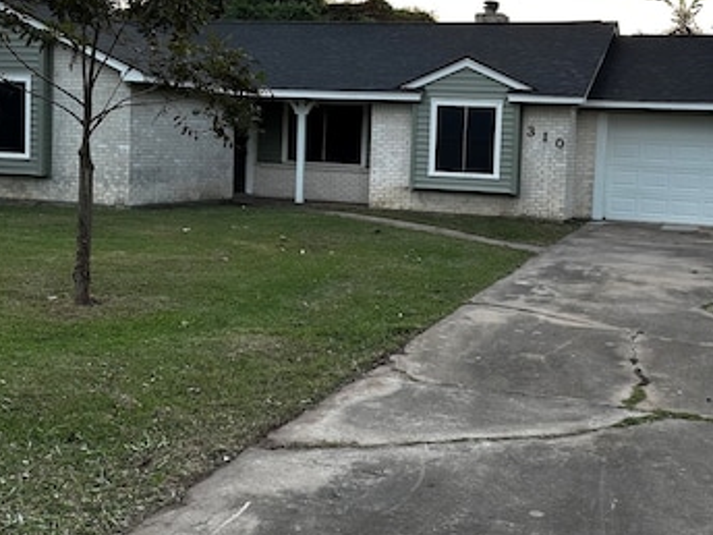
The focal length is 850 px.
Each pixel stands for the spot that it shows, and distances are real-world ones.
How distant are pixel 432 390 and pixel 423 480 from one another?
1.39 metres

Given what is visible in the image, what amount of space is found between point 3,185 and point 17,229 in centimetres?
475

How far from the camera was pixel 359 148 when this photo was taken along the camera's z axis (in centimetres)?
1912

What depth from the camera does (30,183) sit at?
55.8 ft

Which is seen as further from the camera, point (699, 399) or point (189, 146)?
point (189, 146)

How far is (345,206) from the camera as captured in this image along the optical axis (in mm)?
18373

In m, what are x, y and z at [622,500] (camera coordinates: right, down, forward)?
(1.18, 1.02, 3.79)

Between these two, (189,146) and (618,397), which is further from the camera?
(189,146)

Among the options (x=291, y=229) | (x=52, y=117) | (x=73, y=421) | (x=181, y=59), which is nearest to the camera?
(x=73, y=421)

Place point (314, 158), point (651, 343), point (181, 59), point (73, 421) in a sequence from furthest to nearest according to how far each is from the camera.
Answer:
point (314, 158) > point (181, 59) > point (651, 343) > point (73, 421)

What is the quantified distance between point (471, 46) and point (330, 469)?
53.8 ft

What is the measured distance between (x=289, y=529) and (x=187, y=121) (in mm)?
14875

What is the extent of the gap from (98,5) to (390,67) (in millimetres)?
11779

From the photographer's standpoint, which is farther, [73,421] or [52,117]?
[52,117]

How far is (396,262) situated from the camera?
35.1 ft

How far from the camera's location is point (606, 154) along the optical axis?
55.1 ft

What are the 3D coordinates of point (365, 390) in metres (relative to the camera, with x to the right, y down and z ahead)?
(0.06, 0.75, 5.34)

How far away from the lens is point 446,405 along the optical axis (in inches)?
201

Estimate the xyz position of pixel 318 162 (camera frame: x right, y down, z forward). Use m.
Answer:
(-0.87, -2.41, 19.49)

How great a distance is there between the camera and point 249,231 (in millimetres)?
13698

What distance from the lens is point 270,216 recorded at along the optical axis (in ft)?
52.3

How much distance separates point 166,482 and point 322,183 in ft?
51.8

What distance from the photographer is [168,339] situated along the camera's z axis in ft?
21.2
